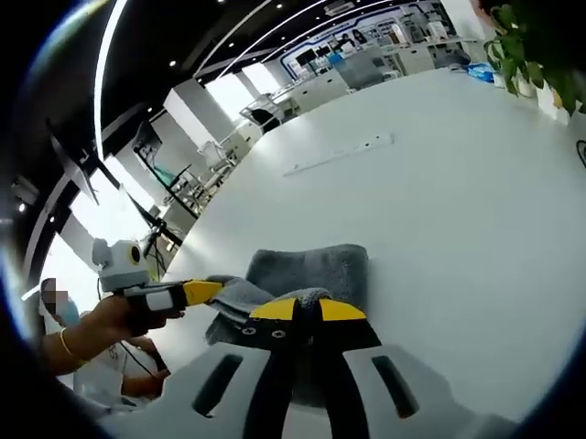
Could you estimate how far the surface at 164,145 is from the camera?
3494 millimeters.

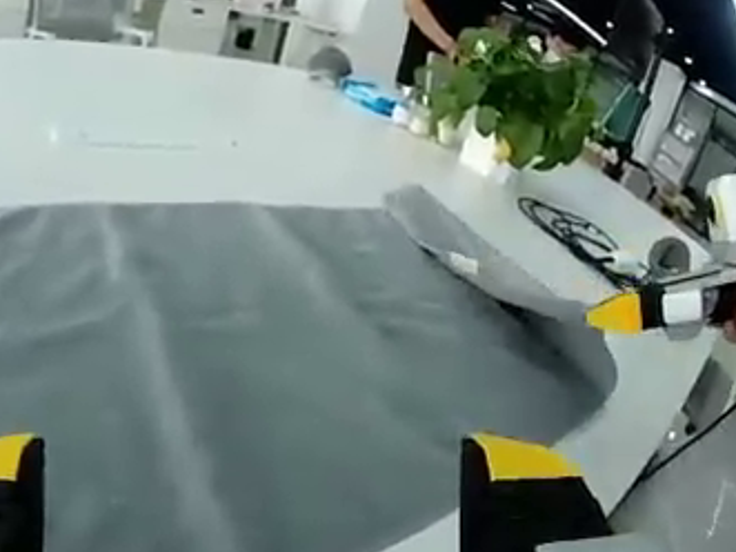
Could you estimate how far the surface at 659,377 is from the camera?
517 millimeters.

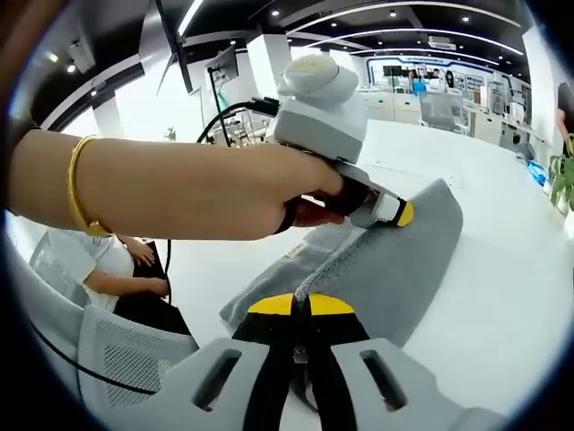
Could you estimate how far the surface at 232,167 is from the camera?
92 millimeters.

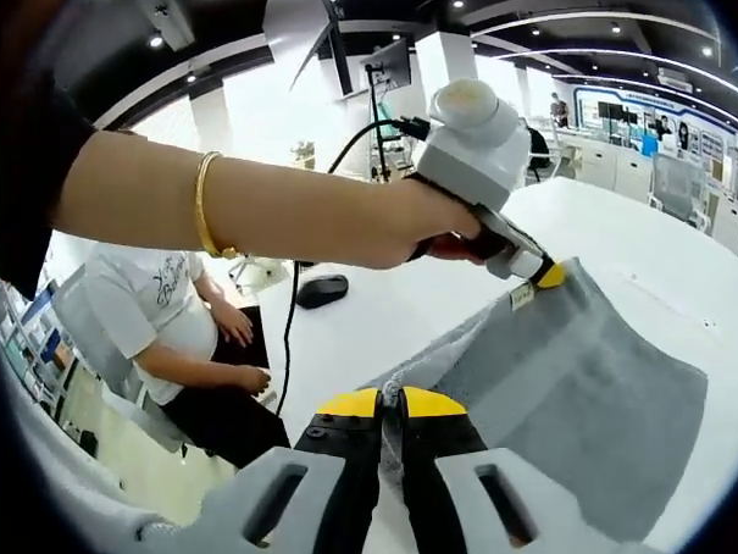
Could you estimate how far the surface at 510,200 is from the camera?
677 millimeters.

